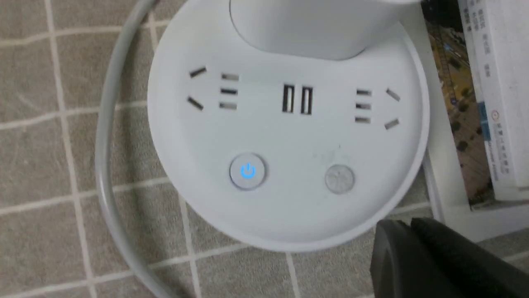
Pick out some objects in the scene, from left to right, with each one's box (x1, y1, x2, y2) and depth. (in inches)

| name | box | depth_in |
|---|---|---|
| gray cable | [95, 0, 179, 298] | 7.0 |
| white round power strip | [148, 0, 429, 251] | 6.5 |
| white box | [424, 0, 529, 241] | 7.0 |

